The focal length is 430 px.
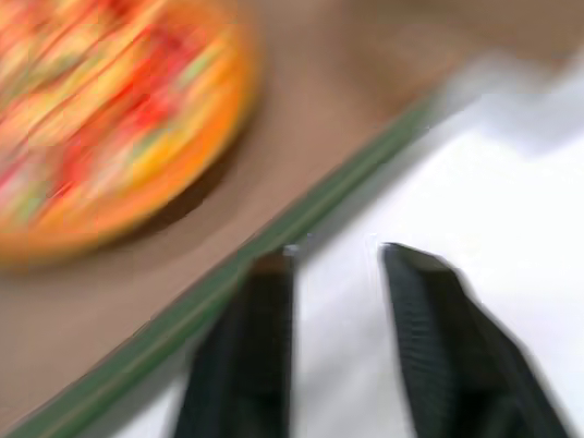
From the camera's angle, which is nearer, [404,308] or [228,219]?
[404,308]

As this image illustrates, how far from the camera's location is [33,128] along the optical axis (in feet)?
0.571

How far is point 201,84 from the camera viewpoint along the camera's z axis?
0.178 metres

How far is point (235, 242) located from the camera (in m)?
0.163

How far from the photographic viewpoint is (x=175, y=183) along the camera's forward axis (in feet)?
0.516

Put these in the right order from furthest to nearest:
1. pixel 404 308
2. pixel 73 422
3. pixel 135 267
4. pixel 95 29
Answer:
pixel 95 29 → pixel 135 267 → pixel 73 422 → pixel 404 308

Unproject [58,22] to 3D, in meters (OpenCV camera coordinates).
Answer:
(-0.108, -0.091, 0.199)

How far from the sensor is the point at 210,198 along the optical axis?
0.173 meters

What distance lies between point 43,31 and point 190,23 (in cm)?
6.8

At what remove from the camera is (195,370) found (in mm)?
66

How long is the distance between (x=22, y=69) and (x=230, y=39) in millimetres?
92

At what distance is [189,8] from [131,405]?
169mm

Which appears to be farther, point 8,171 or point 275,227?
point 8,171

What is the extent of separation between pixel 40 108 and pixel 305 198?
121 mm

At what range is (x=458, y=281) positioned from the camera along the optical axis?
7.5 centimetres

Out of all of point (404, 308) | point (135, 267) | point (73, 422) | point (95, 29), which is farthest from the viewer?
point (95, 29)

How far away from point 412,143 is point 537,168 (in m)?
0.053

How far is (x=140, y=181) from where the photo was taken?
15.9 cm

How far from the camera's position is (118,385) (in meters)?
0.137

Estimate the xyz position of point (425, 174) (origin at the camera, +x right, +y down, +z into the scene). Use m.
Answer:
(0.056, -0.019, 0.176)

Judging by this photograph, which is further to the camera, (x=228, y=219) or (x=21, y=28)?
(x=21, y=28)

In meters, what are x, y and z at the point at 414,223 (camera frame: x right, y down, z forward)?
(0.049, 0.002, 0.167)

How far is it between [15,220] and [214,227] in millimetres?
70
